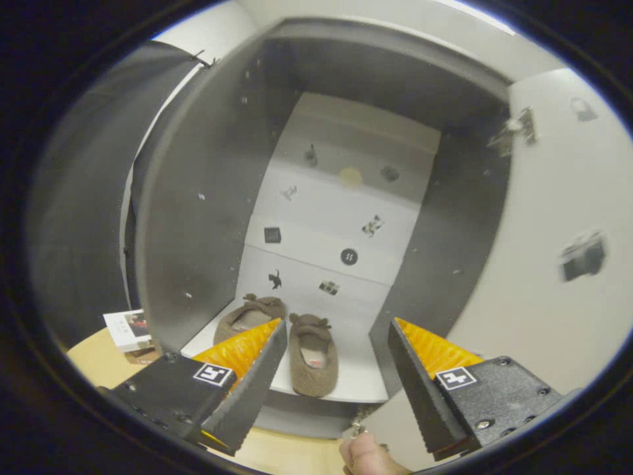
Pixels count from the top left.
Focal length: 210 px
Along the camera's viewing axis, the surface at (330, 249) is 43.0 cm out.
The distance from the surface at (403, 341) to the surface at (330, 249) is 33.0 cm.
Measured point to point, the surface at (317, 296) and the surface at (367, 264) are 13.4 cm apart.
